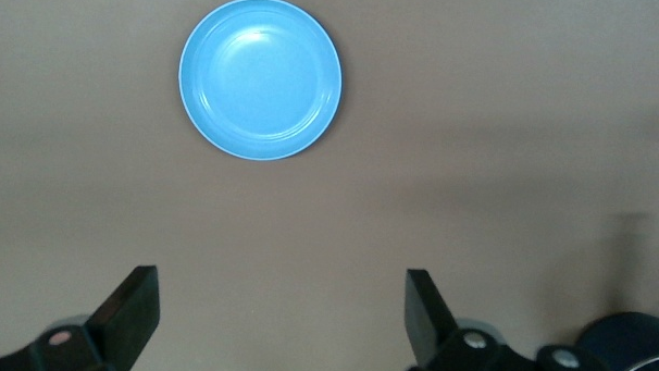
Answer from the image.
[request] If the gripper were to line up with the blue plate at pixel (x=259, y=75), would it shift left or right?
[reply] left
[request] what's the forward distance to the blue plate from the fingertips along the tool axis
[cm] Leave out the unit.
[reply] 37.6
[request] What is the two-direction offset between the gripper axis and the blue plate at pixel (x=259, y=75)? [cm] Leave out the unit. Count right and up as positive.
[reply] (-5.4, 8.0)
